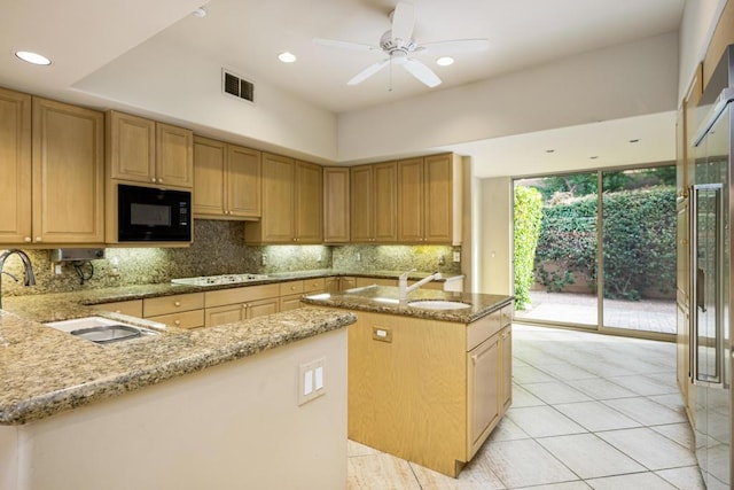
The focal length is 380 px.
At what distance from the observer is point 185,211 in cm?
351

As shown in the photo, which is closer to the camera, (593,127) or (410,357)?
(410,357)

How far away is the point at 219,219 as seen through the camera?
13.5 ft

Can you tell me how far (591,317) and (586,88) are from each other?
137 inches

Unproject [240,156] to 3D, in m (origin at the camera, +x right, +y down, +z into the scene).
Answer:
(-1.37, -0.96, 4.16)

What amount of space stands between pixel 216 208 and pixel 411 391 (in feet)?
8.97

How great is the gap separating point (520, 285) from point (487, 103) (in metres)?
3.25

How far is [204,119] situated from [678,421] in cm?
449

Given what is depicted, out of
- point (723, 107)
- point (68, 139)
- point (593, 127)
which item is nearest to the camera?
point (723, 107)

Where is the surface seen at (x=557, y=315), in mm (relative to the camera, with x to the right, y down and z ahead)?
(2906, 1065, 5844)

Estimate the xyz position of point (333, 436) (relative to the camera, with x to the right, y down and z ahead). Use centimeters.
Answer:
(-12, 67, 134)

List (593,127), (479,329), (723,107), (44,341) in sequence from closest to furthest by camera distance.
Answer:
(44,341) → (723,107) → (479,329) → (593,127)

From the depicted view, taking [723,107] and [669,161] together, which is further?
[669,161]

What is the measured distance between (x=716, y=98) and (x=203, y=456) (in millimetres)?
2313

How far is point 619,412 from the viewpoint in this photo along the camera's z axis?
2967 mm

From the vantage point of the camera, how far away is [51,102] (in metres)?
2.78

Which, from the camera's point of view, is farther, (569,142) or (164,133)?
(569,142)

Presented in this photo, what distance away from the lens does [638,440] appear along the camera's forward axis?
8.39ft

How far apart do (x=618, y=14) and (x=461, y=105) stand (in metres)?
1.52

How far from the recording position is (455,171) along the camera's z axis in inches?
179

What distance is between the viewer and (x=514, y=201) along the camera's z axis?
611 cm

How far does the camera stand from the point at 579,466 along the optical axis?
7.47 ft

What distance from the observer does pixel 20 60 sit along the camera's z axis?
86.7 inches
